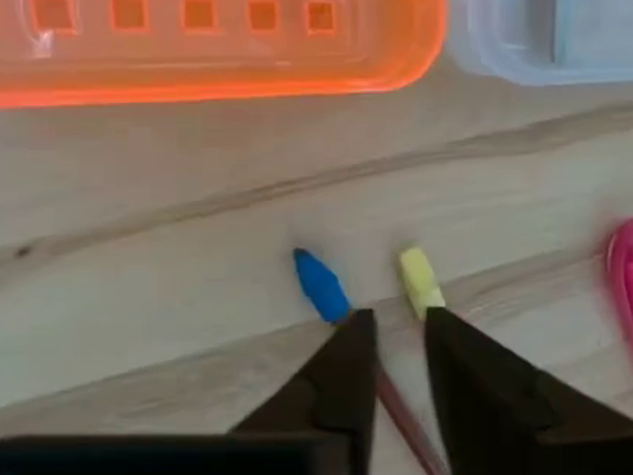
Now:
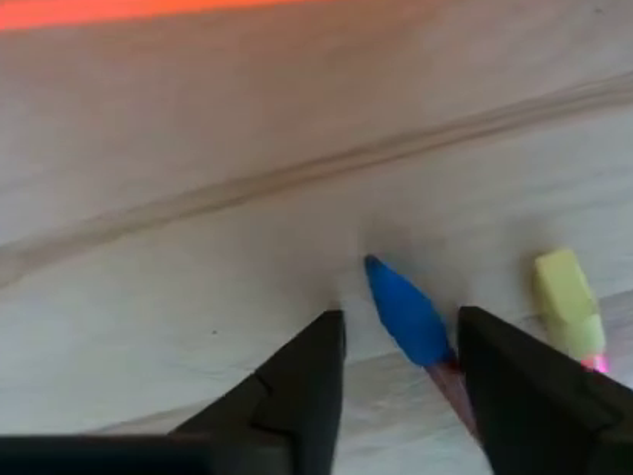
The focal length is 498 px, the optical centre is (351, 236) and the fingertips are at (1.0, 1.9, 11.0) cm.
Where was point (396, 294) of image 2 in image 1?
[317, 275]
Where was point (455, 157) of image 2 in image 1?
[347, 188]
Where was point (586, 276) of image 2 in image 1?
[430, 264]
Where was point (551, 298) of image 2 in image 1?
[410, 278]
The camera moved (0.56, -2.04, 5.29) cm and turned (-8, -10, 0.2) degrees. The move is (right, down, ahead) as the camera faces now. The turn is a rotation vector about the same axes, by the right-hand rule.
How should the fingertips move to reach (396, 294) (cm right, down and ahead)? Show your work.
Same point in image 1: (317, 275)
Lens distortion: small
Without the rotation = (317, 275) rotated by (8, 10, -0.2) degrees = (404, 205)
Shift in y = 205 - 294 = -89 px
Pixels from centre = 205 - 236 = -31 px
Depth = (focal length · move down - pixels from centre · move ahead) / shift = (498 · (-2.04) - (-31) · 5.29) / (-89) = (-1015.92 - (-163.99)) / (-89) = -851.93 / (-89) = 9.6 cm
Right of the camera = (x - centre x) · depth / focal length = (396 - 351) · 9.6 / 498 = 0.9 cm
Down from the camera = (y - centre y) · depth / focal length = (294 - 236) · 9.6 / 498 = 1.1 cm
Offset = (right, down, depth) - fingertips = (0.9, 1.1, 9.6) - (1.0, 1.9, 11.0) = (-0.1, -0.8, -1.4) cm
Would closing now pinch that exact spot? maybe
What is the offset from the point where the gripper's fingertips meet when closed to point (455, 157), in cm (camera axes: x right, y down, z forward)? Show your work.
Same point in image 1: (347, 188)
Lens distortion: small
Without the rotation = (347, 188) rotated by (8, 10, -0.2) degrees = (435, 115)
Shift in y = 115 - 157 = -42 px
Pixels from centre = 115 - 236 = -121 px
Depth = (focal length · move down - pixels from centre · move ahead) / shift = (498 · (-2.04) - (-121) · 5.29) / (-42) = (-1015.92 - (-640.09)) / (-42) = -375.83 / (-42) = 8.9 cm
Right of the camera = (x - centre x) · depth / focal length = (455 - 351) · 8.9 / 498 = 1.9 cm
Down from the camera = (y - centre y) · depth / focal length = (157 - 236) · 8.9 / 498 = -1.4 cm
Offset = (right, down, depth) - fingertips = (1.9, -1.4, 8.9) - (1.0, 1.9, 11.0) = (0.9, -3.3, -2.1) cm
Would closing now pinch that exact spot? no
